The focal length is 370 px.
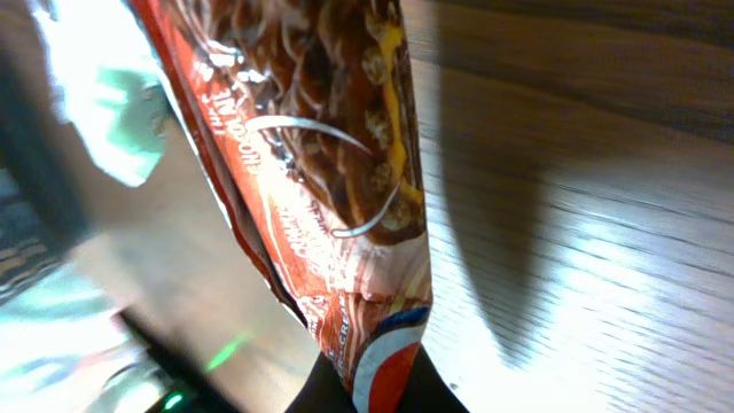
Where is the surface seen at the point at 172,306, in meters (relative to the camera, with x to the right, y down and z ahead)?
(-0.199, 0.106, 0.386)

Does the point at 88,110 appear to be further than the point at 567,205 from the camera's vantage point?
Yes

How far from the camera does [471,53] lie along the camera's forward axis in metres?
0.085

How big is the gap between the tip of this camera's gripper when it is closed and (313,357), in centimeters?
14.6

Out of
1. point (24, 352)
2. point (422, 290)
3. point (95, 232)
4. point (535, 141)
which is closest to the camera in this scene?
point (422, 290)

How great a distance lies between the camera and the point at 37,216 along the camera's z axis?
371 mm

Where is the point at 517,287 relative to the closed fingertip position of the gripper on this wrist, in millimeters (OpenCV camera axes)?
(45, -11, 14)

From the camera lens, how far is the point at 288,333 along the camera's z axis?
231mm

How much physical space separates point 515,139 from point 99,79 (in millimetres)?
148

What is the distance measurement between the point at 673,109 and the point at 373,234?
6.1 cm

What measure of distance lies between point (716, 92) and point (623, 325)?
2.34 inches

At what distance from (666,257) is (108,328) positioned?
118.8 cm

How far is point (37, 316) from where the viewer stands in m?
0.852

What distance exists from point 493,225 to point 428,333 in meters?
0.063

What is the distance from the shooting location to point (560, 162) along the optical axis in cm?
8.5

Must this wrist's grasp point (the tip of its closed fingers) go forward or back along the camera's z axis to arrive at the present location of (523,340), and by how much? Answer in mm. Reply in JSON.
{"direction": "forward", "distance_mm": 23}

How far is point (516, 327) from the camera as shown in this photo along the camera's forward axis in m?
0.117

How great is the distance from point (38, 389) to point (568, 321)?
47.54 inches

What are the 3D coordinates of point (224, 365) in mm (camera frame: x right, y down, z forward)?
(-142, 164, 377)

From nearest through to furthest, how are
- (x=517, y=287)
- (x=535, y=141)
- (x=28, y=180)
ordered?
(x=535, y=141) → (x=517, y=287) → (x=28, y=180)

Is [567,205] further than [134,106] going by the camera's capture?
No

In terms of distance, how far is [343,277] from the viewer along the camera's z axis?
0.206 ft

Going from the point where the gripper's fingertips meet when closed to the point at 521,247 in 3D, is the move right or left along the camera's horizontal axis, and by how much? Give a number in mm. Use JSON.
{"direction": "right", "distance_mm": 43}

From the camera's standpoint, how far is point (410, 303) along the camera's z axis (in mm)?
64

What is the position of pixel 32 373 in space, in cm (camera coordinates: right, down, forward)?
(-77.6, 39.5, 86.6)

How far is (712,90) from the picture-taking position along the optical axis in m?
0.064
